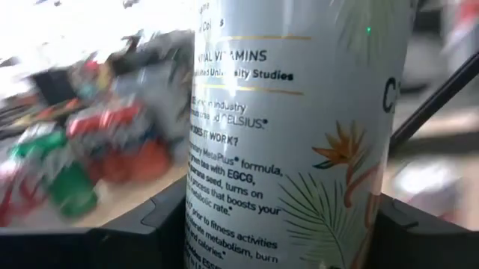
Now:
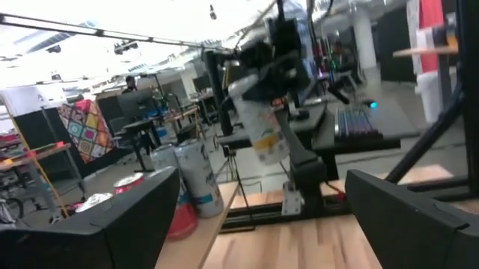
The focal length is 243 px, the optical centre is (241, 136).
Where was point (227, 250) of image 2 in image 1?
hidden
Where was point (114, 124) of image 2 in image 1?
hidden
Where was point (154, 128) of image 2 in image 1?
hidden
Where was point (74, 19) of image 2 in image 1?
out of view
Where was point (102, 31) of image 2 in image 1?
out of view
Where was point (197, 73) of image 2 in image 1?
hidden
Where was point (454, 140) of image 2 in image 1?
out of view
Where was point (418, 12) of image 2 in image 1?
out of view
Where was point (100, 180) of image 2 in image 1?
hidden
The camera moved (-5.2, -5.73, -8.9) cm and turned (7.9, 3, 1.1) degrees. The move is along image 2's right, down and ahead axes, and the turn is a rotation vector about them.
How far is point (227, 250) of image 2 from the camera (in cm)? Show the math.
Same point in image 1: hidden, so can't triangulate
Estimated depth ≈ 59.3 cm
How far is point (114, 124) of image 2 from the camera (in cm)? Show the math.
Same point in image 1: hidden, so can't triangulate
Estimated depth ≈ 505.1 cm
